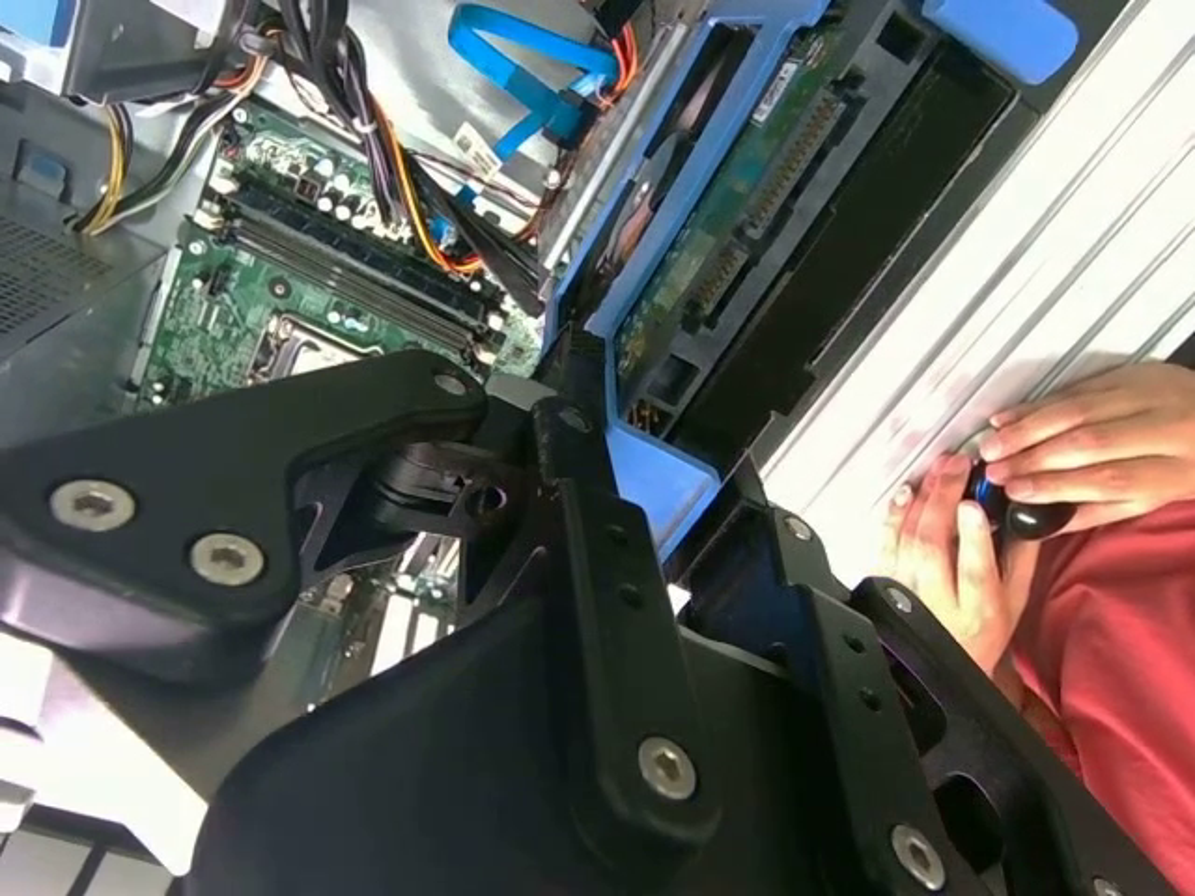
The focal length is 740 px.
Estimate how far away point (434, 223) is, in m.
0.34
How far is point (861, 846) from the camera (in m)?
0.07
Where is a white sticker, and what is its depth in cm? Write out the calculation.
Pixel: (471, 144)
Endpoints: (458, 129), (494, 174)
Span in the image = sqrt((494 - 458)**2 + (174 - 129)**2) = 58 px
Actual span ~ 2.6 cm
Distance from the camera = focal length * actual span / span in the image = 740 * 2.6 / 58 = 33.2 cm
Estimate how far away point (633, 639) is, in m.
0.08
